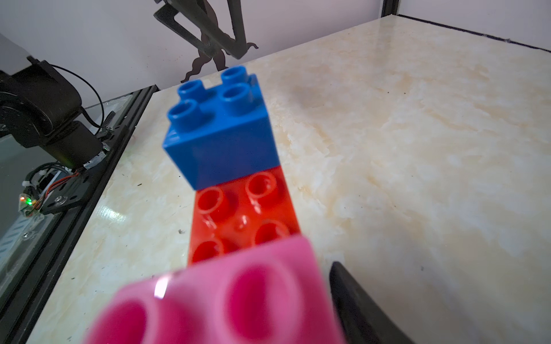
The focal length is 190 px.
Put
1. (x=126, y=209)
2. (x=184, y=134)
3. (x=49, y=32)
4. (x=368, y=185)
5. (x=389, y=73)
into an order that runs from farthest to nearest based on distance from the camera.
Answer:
(x=49, y=32) > (x=389, y=73) > (x=126, y=209) > (x=368, y=185) > (x=184, y=134)

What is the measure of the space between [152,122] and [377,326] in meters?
0.481

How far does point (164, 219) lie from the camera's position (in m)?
0.238

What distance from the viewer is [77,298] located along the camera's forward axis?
0.641ft

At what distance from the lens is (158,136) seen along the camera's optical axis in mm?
374

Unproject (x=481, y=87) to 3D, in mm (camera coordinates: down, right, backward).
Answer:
(-103, 297, -268)

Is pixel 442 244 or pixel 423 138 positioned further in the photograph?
pixel 423 138

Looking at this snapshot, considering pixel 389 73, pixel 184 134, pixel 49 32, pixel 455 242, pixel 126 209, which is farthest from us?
pixel 49 32

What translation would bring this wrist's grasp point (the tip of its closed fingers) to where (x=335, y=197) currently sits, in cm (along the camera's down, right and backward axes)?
(-1.9, 7.0, -11.2)

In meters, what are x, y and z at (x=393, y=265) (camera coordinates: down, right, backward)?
(0.075, 0.101, -0.156)

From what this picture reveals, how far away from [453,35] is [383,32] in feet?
0.454

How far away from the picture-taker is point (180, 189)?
26.6 cm

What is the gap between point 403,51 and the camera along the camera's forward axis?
1.265 ft

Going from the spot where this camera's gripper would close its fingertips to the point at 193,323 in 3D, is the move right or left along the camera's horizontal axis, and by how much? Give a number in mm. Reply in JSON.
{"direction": "left", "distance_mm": 18}

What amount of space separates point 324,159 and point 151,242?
224 mm

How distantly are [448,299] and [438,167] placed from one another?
122 mm

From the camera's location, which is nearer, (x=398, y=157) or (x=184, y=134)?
(x=184, y=134)

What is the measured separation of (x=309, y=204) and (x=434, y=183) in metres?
0.124

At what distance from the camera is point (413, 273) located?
0.491 feet

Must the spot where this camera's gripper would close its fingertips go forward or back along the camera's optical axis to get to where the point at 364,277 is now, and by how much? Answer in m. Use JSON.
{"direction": "forward", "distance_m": 0.060}

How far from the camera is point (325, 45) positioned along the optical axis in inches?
19.65

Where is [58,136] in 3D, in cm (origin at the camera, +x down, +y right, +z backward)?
(-4.2, -31.8, -29.2)

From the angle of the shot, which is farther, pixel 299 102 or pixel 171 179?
pixel 299 102

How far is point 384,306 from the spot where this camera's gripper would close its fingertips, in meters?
0.106

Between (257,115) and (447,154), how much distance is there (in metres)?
0.250

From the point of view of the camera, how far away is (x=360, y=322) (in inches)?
2.65

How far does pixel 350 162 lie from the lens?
0.763 ft
